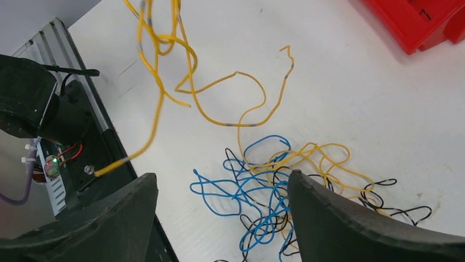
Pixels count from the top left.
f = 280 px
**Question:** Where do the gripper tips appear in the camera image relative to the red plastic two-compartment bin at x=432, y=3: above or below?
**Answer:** Below

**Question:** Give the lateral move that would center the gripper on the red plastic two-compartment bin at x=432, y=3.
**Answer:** Right 9.2 in

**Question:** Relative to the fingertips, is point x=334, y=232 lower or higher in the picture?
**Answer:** Lower

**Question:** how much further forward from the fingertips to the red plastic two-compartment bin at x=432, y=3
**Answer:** 9.4 in

